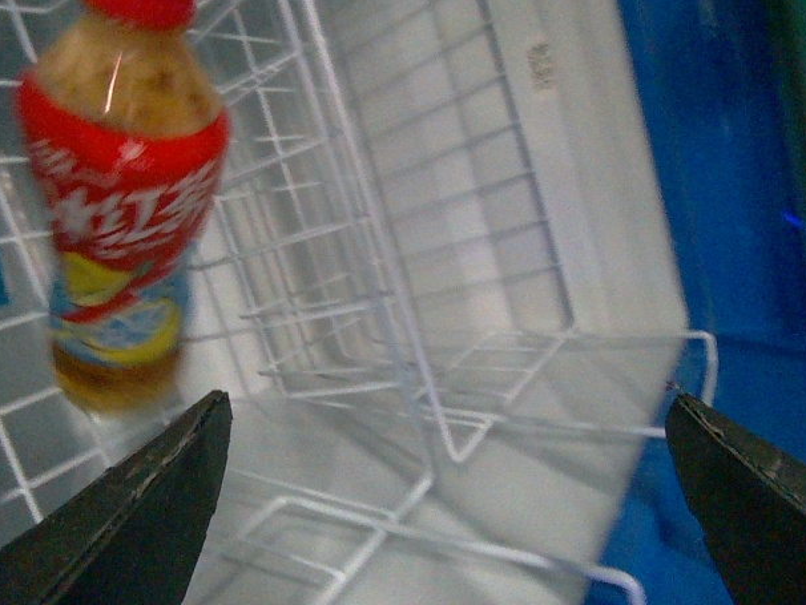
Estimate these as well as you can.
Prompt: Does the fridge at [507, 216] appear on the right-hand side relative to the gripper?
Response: yes

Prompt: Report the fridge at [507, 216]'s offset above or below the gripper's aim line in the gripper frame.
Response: down 3.6 inches

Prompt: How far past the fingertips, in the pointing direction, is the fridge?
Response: approx. 12.9 inches

